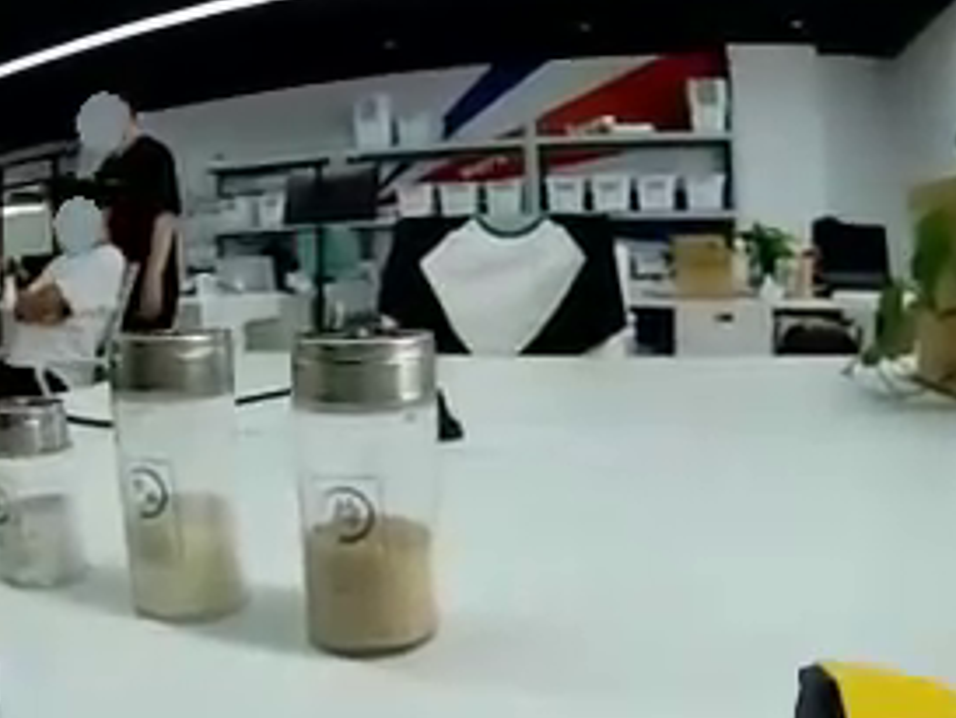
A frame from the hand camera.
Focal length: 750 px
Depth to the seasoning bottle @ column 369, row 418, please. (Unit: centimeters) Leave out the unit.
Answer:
26.0
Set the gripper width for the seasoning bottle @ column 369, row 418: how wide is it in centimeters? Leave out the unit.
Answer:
5.0
